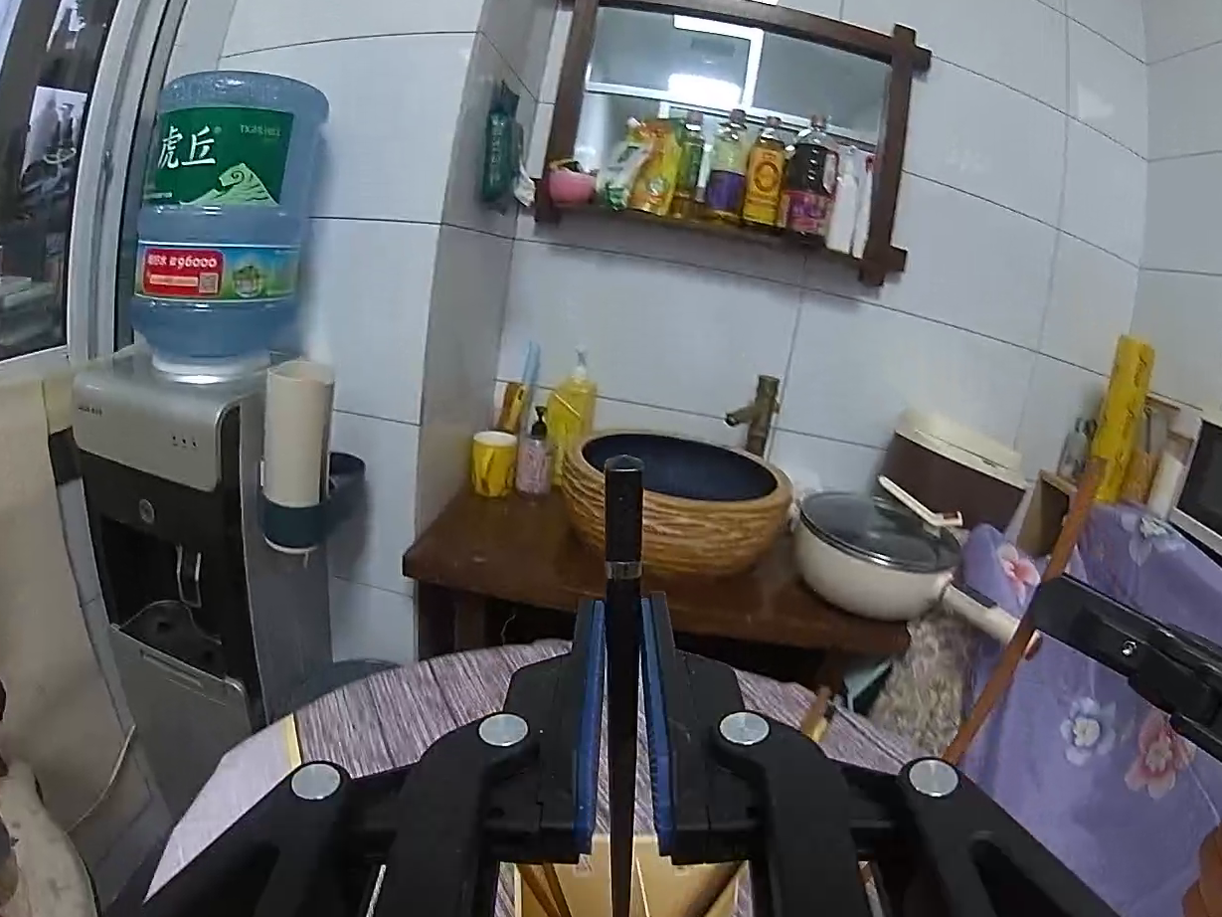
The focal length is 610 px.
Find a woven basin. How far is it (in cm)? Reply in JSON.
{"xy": [716, 507], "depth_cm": 85.4}
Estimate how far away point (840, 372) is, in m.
1.203
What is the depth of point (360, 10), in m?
0.693
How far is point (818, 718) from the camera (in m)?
0.315
